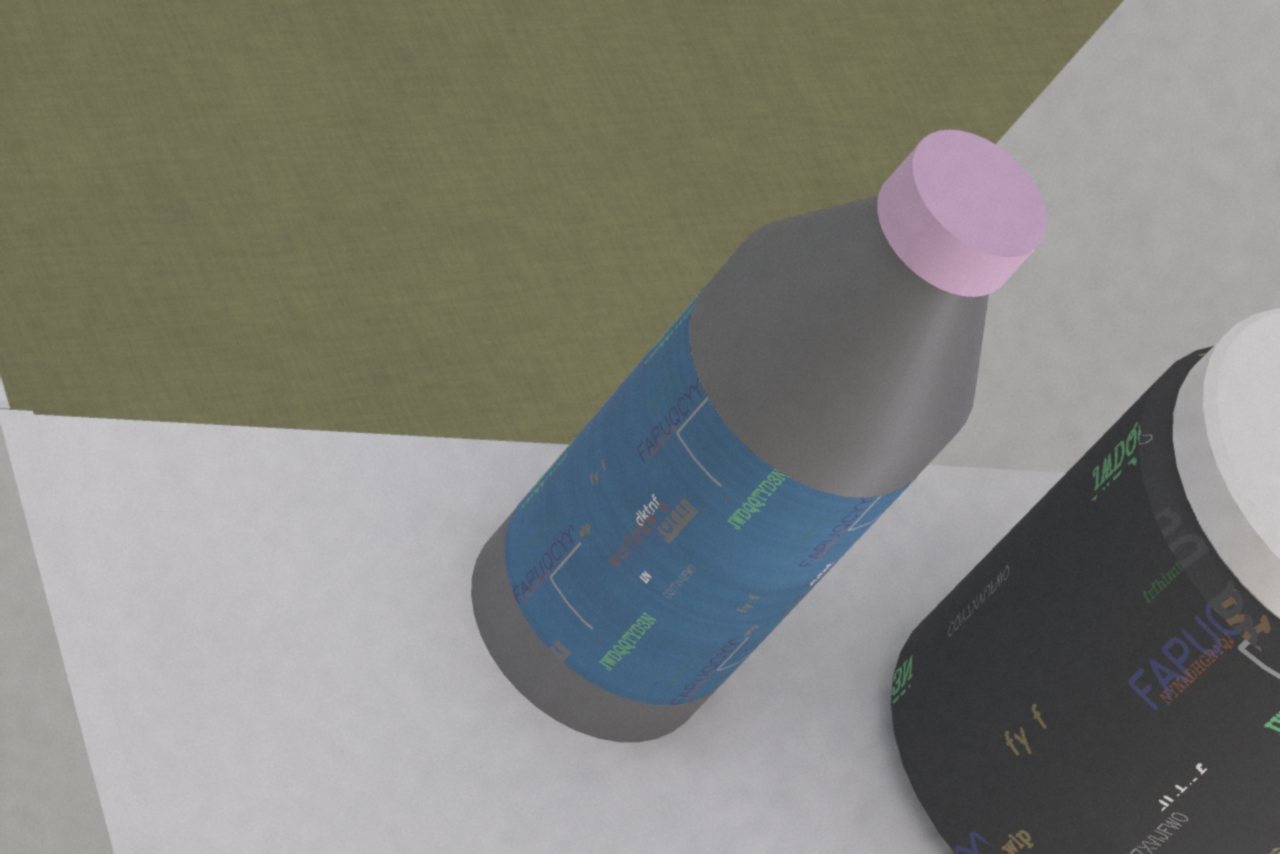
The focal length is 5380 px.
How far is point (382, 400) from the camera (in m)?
2.06
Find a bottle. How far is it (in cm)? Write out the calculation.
Location: (754, 444)
Opposite edges: (664, 333), (874, 522)
Span in the image = √((874 - 664)² + (522 - 333)²) = 283 px
True span ≈ 5.6 cm
Depth = focal length · true span / span in the image = 5380 · 5.6 / 283 = 106.5 cm
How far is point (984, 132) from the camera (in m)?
2.34
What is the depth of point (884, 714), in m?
1.16
